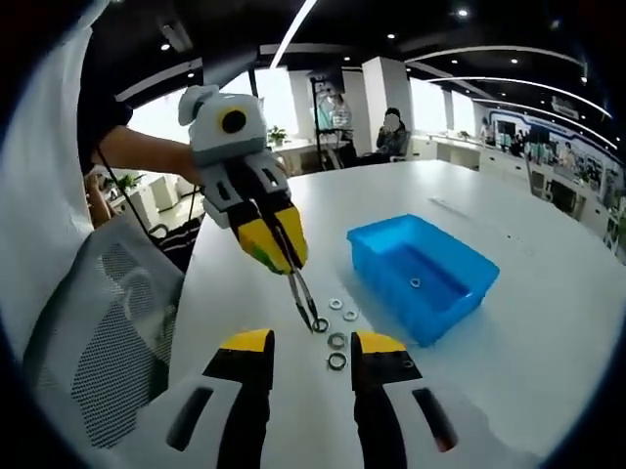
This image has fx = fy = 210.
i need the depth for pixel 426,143 approx. 261.2 centimeters
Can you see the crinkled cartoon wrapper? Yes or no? no
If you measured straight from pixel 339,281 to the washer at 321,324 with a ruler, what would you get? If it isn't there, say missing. approx. 7.1 centimeters
